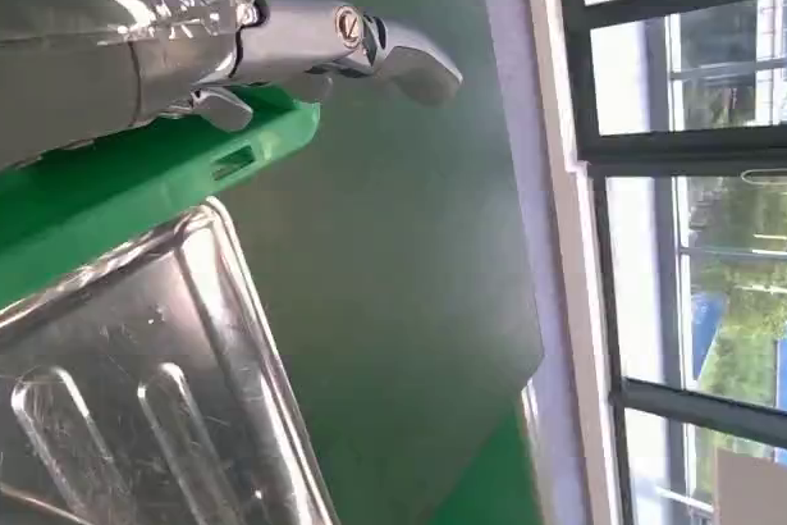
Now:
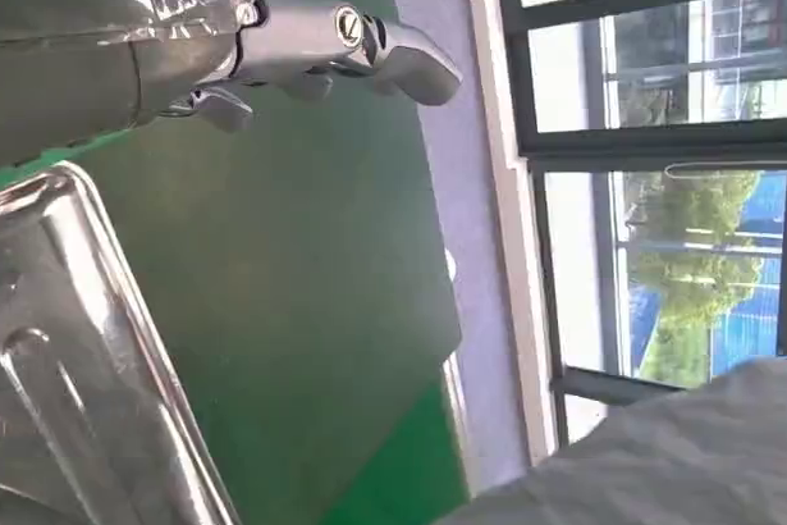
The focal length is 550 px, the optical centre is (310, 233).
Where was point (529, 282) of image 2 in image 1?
[585, 290]
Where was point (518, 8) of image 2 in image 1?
[580, 6]
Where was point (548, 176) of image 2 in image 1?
[609, 180]
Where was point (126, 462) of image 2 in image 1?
[249, 499]
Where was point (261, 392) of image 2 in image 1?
[356, 416]
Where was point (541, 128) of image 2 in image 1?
[603, 131]
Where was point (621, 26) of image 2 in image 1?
[685, 22]
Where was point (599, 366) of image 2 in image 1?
[659, 379]
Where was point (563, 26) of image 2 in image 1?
[626, 24]
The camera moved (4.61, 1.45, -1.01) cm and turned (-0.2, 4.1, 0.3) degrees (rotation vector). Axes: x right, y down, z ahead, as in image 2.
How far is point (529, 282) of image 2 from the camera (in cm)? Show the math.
Match in image 1: (585, 290)
Lens distortion: small
Corrected for the turn = (585, 290) rotated by (0.2, -4.1, -0.3) degrees = (538, 285)
Disparity in x = 538 - 529 = 9 px, too small to triangulate
Depth by eye ≈ 259.2 cm
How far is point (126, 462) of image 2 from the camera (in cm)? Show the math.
Match in image 1: (249, 499)
Lens distortion: small
Corrected for the turn = (249, 499) rotated by (0.2, -4.1, -0.3) degrees = (210, 500)
Disparity in x = 210 - 126 = 84 px
Pixels from centre = 210 - 310 = -100 px
Depth = (focal length × move right - pixels from centre × move ahead) / disparity = (550 × 4.61 - (-100) × (-1.01)) / 84 = (2535.5 - 101) / 84 = 2434.5 / 84 = 29.0 cm
